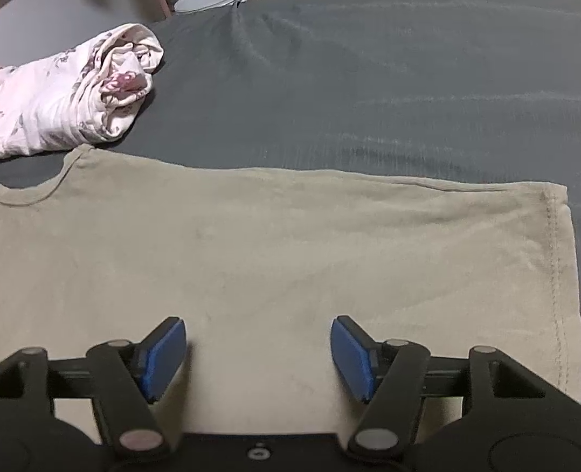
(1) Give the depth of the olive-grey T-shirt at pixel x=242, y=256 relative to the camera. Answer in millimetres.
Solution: Around 201 mm.
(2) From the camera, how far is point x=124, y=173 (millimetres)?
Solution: Around 251 mm.
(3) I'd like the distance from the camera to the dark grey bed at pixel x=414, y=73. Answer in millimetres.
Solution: Around 270 mm.
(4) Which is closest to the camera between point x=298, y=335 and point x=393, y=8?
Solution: Point x=298, y=335.
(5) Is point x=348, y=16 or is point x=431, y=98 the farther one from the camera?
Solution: Point x=348, y=16.
